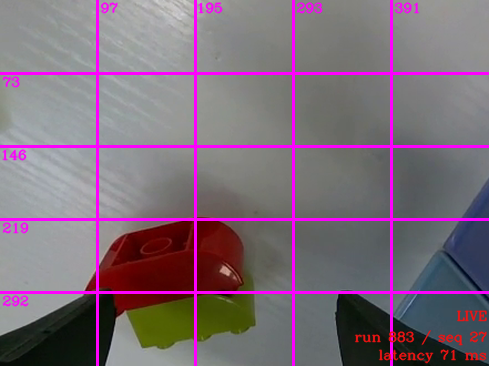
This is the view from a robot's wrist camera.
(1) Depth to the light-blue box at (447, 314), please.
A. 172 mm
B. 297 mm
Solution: A
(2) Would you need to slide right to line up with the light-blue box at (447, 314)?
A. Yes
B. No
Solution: A
